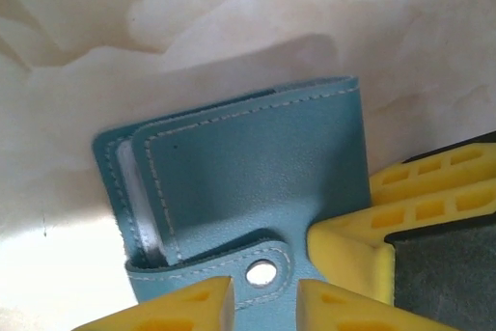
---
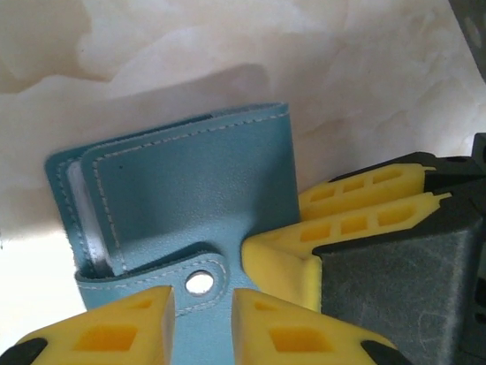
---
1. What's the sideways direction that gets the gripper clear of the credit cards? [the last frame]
right
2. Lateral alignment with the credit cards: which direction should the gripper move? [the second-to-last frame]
left
